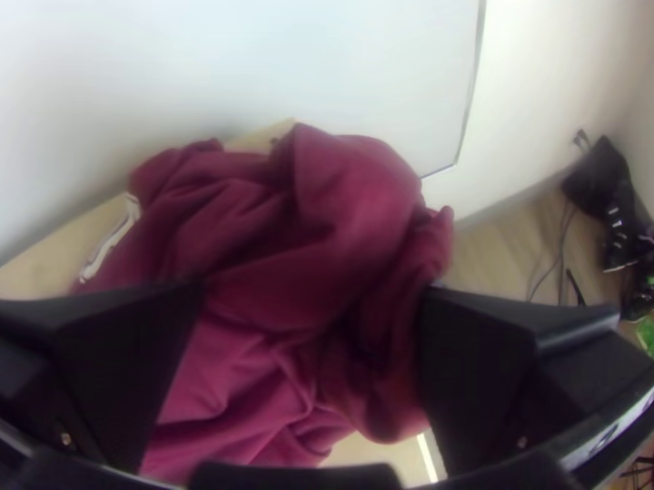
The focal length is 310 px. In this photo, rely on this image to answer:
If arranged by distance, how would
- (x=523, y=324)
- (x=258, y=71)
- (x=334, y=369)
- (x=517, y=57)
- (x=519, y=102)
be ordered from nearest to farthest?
(x=523, y=324) → (x=334, y=369) → (x=258, y=71) → (x=517, y=57) → (x=519, y=102)

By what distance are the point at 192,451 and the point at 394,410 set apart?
0.093 m

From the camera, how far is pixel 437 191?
2.388ft

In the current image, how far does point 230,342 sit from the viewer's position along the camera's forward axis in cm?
10.6

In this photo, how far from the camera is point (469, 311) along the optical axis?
0.068 m

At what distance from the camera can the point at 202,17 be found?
222 mm

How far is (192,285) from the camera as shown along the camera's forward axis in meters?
0.094

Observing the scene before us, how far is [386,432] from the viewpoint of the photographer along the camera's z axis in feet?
0.308

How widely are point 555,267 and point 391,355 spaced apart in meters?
1.233

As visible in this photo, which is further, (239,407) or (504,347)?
(239,407)

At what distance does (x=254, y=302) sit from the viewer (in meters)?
0.102

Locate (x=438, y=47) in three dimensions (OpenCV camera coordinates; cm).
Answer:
(15.9, -26.1, 34.3)

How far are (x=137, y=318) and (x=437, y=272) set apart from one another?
8.7cm

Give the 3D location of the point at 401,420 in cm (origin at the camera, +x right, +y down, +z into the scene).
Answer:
(2.6, 6.0, 9.1)

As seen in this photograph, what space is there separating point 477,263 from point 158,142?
1032 millimetres

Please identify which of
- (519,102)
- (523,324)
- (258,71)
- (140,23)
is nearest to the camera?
(523,324)

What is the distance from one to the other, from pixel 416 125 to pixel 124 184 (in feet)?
1.541

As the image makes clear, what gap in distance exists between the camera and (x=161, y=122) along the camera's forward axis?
312 mm

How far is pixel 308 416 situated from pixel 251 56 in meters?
0.328

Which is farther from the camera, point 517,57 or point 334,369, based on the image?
point 517,57

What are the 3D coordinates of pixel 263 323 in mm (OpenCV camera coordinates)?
(-21, 27, 104)

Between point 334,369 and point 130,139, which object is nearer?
point 334,369

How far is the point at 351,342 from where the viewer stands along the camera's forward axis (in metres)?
0.104
